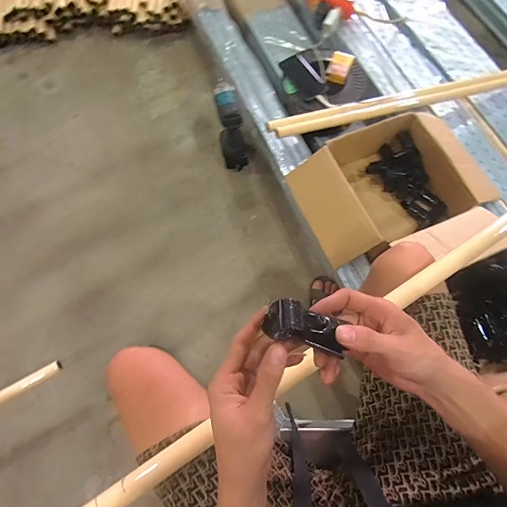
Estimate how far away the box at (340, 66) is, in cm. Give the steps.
Endpoints: (345, 52), (332, 83)
Real span ≈ 9.4 cm
Apparent span = √((345 - 332)² + (83 - 52)²) = 34 px
Focal length ≈ 340 px
Depth = focal length × real span / apparent span = 340 × 9.4 / 34 = 94.0 cm
